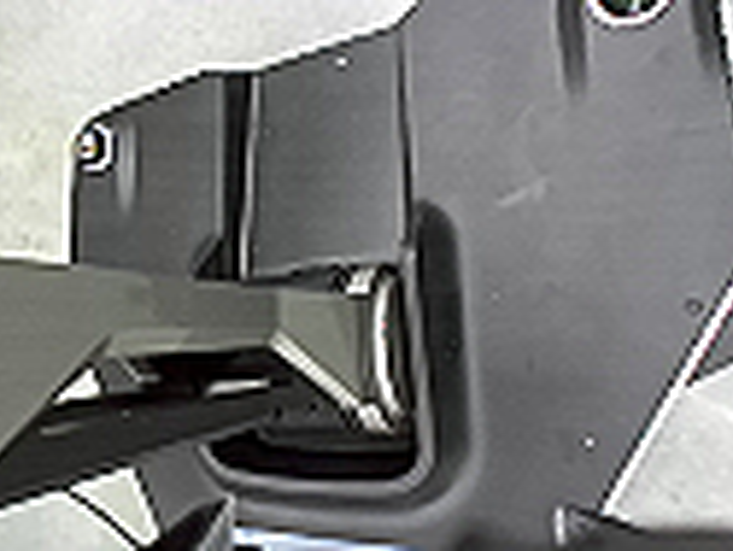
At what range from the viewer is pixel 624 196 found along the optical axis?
38.3 cm

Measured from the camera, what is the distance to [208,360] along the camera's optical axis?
1.120ft

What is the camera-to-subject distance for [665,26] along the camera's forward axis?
1.263 feet

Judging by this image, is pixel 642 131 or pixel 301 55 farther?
pixel 301 55

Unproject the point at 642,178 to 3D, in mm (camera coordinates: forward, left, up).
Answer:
(380, -189, 67)

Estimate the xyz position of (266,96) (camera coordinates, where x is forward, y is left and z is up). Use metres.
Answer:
(0.573, 0.110, 0.196)

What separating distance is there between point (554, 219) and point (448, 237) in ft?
0.249

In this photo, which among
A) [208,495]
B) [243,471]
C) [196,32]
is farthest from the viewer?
[196,32]

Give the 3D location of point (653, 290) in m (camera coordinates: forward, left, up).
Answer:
(0.367, -0.190, -0.010)

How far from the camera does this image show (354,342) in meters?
0.334

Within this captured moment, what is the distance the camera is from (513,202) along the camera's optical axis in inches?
16.00

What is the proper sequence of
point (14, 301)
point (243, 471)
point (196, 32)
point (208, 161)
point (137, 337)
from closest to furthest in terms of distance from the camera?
point (14, 301) → point (137, 337) → point (243, 471) → point (208, 161) → point (196, 32)

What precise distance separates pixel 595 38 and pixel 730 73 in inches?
3.52

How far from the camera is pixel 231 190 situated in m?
0.533

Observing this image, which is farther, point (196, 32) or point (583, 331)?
point (196, 32)

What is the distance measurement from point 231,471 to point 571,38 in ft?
1.450

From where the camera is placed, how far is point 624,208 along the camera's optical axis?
1.252 feet

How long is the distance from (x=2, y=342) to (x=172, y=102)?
483 millimetres

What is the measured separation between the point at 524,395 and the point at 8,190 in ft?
3.718

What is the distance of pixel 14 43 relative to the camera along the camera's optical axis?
3.452 ft

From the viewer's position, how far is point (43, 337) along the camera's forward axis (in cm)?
15.5

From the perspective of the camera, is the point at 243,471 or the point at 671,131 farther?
the point at 243,471

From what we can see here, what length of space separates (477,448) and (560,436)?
5.6cm
